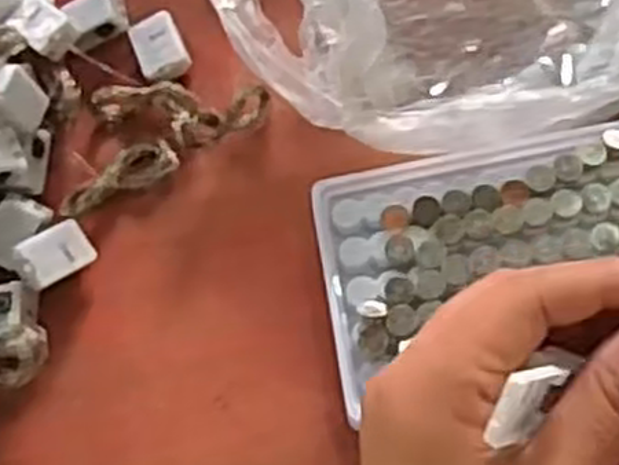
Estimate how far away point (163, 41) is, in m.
0.44
